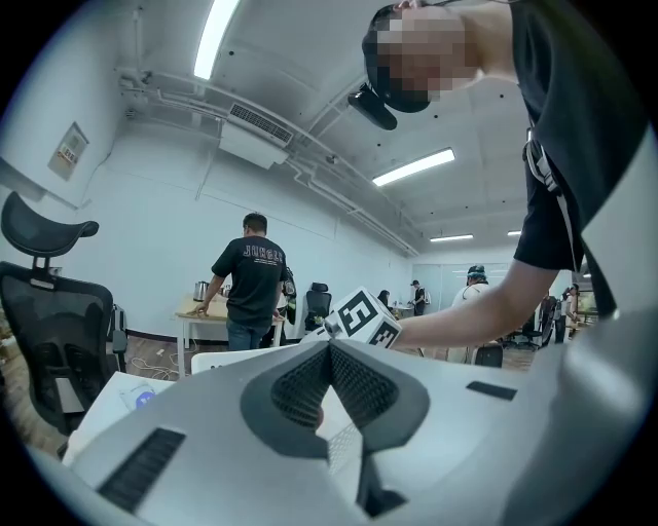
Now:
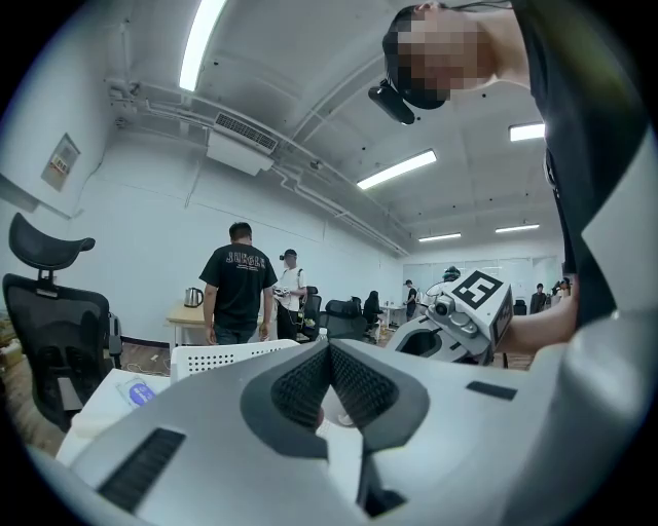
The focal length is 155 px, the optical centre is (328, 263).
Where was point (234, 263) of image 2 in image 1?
[252, 257]
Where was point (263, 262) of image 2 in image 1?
[281, 256]
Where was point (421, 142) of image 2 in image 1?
[438, 140]
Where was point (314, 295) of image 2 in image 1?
[324, 292]
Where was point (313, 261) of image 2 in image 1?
[323, 258]
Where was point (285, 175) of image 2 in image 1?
[299, 169]
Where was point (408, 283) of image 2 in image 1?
[415, 283]
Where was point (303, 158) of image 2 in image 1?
[318, 153]
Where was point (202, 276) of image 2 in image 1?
[214, 269]
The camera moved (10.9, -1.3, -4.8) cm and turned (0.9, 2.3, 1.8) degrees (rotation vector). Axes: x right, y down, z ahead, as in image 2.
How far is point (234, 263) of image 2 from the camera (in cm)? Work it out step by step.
In image 1: (252, 257)
Lens distortion: too large to triangulate
Estimated depth ≈ 99.7 cm
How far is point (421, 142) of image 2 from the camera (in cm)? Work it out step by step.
In image 1: (438, 140)
Lens distortion: too large to triangulate
Estimated depth ≈ 211.9 cm
